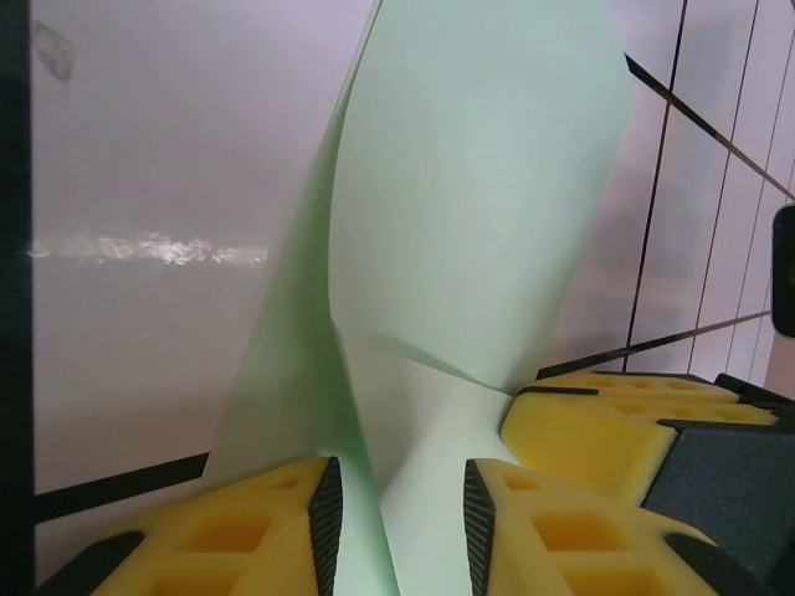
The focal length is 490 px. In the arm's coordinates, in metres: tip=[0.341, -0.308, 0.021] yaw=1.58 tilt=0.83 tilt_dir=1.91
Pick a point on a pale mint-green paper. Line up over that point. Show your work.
Pale mint-green paper: pixel (465, 155)
Where the gripper would land: (360, 456)
Offset right in the image ≈ 0.032 m
Offset up in the image ≈ 0.062 m
Image right, in the arm's axes = (cos(yaw), sin(yaw)) = (cos(1.58), sin(1.58)) = (-0.009, 1.000)
Image up, in the arm's axes = (-sin(yaw), cos(yaw)) = (-1.000, -0.009)
Move = offset right × image right + offset up × image up = 0.032 × (-0.009, 1.000) + 0.062 × (-1.000, -0.009) = (-0.062, 0.031) m
New position = tip + move = (0.341, -0.308) + (-0.062, 0.031) = (0.279, -0.277) m
Distance to move = √((-0.062)² + 0.031²) = 0.069 m
Lined up already (within 0.02 m)? 0.069 ≥ 0.02, so no
